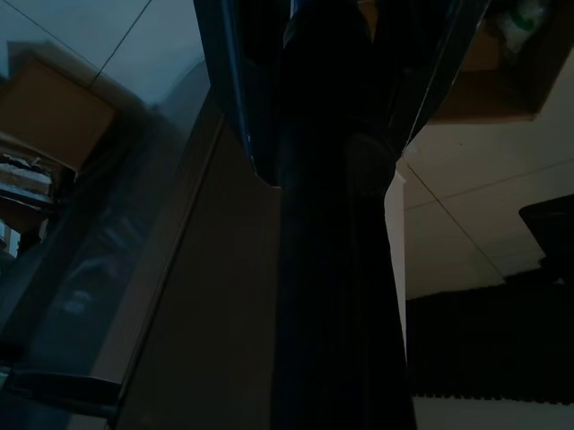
Is distance camera to the point at (99, 351) smaller than 300 mm?
No
Find the real distance, not the image one, between the point at (166, 210) and the point at (410, 114).
547 mm
So how far away from us is the point at (55, 124) in this picture?
909 mm
Tell me the distance between the camera and the point at (256, 155).
75 mm
How much distance separates the camera from the point at (410, 114)?
72 mm
Looking at this photo, what's the depth of the point at (535, 35)?
687 mm
